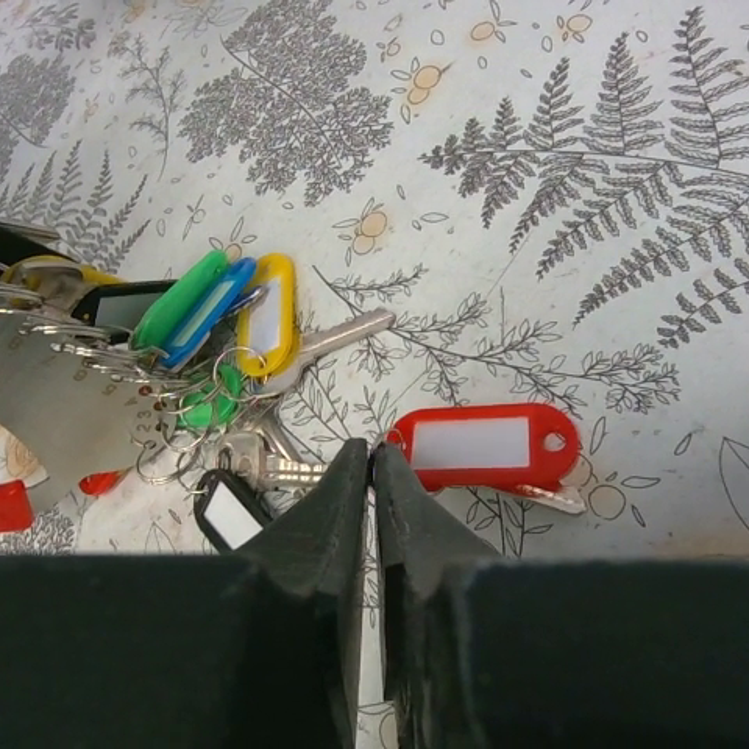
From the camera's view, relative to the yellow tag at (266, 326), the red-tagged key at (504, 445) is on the right.
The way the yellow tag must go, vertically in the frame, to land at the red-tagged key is down.
